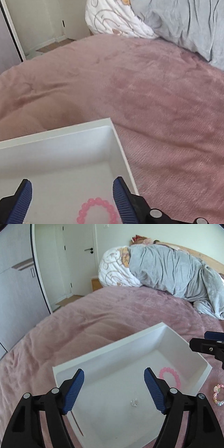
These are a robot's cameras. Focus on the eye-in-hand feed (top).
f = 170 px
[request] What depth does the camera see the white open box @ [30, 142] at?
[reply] about 20.8 centimetres
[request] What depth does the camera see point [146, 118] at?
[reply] about 37.9 centimetres
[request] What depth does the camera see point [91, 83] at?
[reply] about 45.3 centimetres
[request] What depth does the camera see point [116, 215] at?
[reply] about 22.7 centimetres
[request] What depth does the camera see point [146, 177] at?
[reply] about 27.1 centimetres
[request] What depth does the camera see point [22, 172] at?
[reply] about 24.8 centimetres
